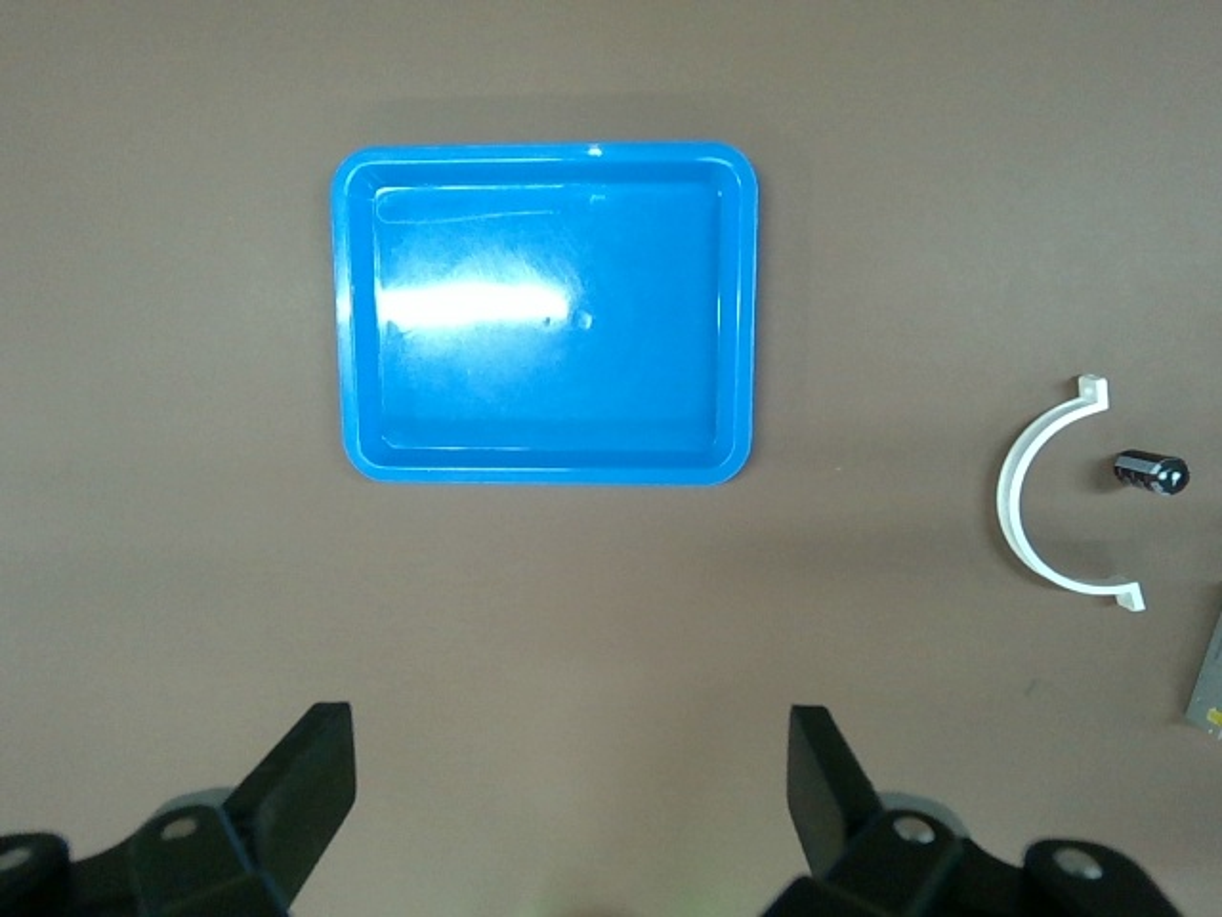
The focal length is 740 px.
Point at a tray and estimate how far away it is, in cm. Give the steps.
Location: (545, 304)
Edges: (337, 313), (753, 313)
Size in the image = 753 − 337 = 416 px
Physical size ≈ 33.3 cm
Depth = focal length × physical size / size in the image = 740 × 33.3 / 416 = 59.2 cm
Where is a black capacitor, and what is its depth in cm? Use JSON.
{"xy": [1142, 469], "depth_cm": 57.4}
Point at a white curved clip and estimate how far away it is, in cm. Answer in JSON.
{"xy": [1093, 386], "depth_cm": 58.2}
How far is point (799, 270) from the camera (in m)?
0.60
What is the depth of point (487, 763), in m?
0.68
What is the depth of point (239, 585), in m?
0.66
